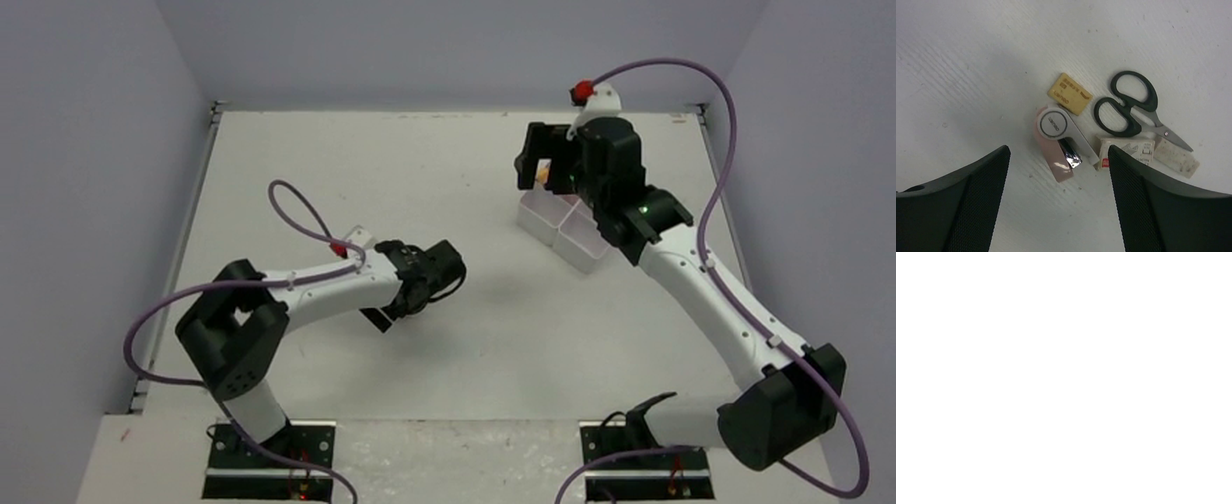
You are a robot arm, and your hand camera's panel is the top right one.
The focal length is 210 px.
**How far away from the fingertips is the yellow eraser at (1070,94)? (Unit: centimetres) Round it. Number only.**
6

